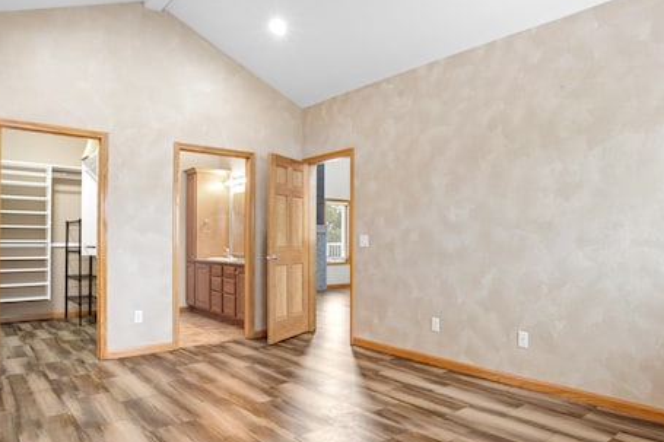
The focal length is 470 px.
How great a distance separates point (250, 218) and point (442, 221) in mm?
2254

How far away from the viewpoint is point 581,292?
3153 mm

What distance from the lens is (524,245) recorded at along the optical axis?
349 cm

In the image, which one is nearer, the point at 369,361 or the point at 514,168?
the point at 514,168

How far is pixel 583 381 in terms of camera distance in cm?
312

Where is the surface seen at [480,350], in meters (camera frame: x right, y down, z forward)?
(1.22, 1.06, 3.74)

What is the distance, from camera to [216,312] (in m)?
6.38

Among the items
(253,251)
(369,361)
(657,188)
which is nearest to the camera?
(657,188)

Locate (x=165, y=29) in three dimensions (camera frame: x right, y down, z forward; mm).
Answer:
(-1645, -1895, 4789)

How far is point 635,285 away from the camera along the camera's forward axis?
2.90 metres

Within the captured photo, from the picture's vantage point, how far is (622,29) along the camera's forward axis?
3.02 metres

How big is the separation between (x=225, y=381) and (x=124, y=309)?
143 cm

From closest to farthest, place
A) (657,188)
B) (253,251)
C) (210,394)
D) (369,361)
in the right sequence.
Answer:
(657,188), (210,394), (369,361), (253,251)

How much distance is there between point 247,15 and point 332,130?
1.49 m

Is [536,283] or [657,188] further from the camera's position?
[536,283]

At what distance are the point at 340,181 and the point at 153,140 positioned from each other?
21.2 feet

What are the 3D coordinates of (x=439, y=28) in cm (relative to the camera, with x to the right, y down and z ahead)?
(88, -156, 383)

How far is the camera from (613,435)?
8.51 ft

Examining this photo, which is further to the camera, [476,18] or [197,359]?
[197,359]

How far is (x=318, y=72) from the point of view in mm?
4969

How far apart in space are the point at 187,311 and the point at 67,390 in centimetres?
359

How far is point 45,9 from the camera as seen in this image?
165 inches

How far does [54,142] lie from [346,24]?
442cm
